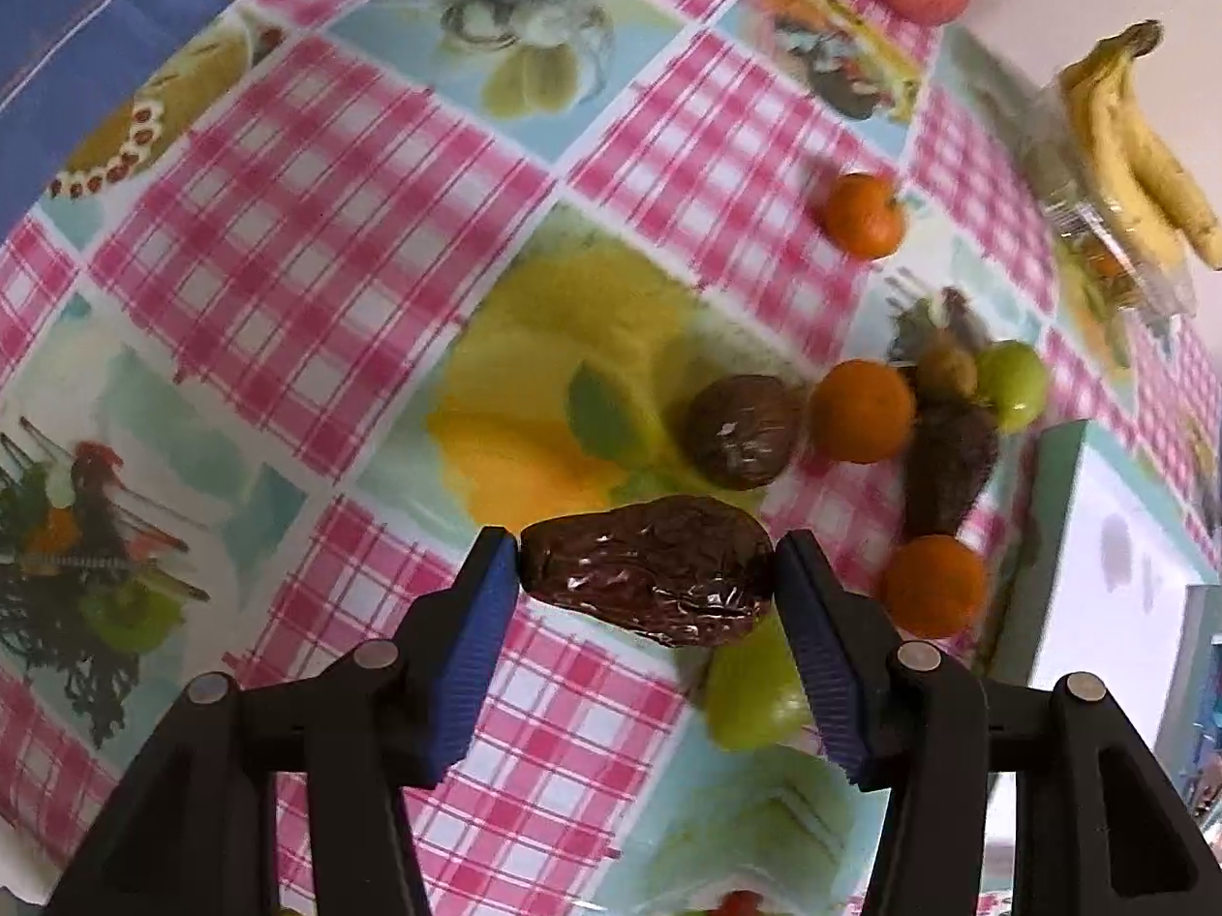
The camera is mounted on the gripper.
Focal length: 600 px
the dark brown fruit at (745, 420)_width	1.4 inches
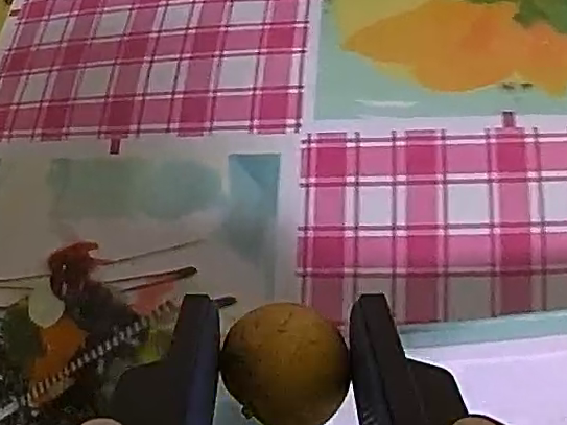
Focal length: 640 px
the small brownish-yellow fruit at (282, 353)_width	1.0 inches
